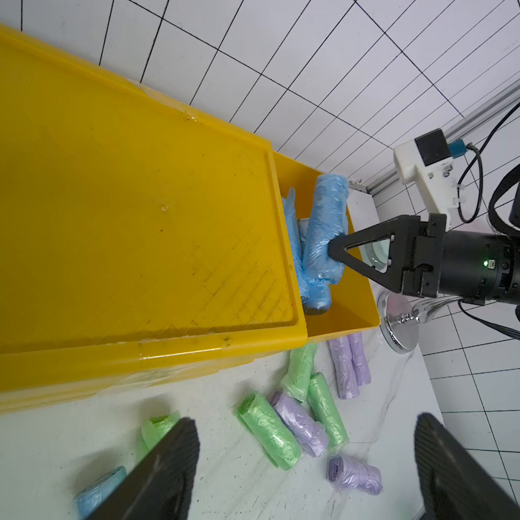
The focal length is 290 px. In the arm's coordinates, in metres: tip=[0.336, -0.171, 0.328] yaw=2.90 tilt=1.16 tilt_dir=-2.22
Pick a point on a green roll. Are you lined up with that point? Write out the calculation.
Green roll: pixel (257, 414)
Where the gripper would land if lowered vertically: (95, 440)
Error right in the image ≈ 0.173 m
Error up in the image ≈ 0.028 m
Image right, in the arm's axes = (cos(yaw), sin(yaw)) = (cos(2.90), sin(2.90)) = (-0.971, 0.239)
Image up, in the arm's axes = (-sin(yaw), cos(yaw)) = (-0.239, -0.971)
Move = error right · image right + error up · image up = 0.173 · (-0.971, 0.239) + 0.028 · (-0.239, -0.971) = (-0.175, 0.014) m
Goal = tip + move = (0.336, -0.171) + (-0.175, 0.014) = (0.161, -0.157) m
Length of the move = √((-0.175)² + 0.014²) = 0.176 m
Lined up (within 0.02 m)? 0.176 ≥ 0.02, so no
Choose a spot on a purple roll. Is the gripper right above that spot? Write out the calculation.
Purple roll: pixel (309, 432)
Where the gripper would land if lowered vertically: (95, 440)
Error right in the image ≈ 0.265 m
Error up in the image ≈ 0.011 m
Image right, in the arm's axes = (cos(yaw), sin(yaw)) = (cos(2.90), sin(2.90)) = (-0.971, 0.239)
Image up, in the arm's axes = (-sin(yaw), cos(yaw)) = (-0.239, -0.971)
Move = error right · image right + error up · image up = 0.265 · (-0.971, 0.239) + 0.011 · (-0.239, -0.971) = (-0.260, 0.053) m
Goal = tip + move = (0.336, -0.171) + (-0.260, 0.053) = (0.076, -0.118) m
Length of the move = √((-0.260)² + 0.053²) = 0.265 m
Lined up (within 0.02 m)? 0.265 ≥ 0.02, so no
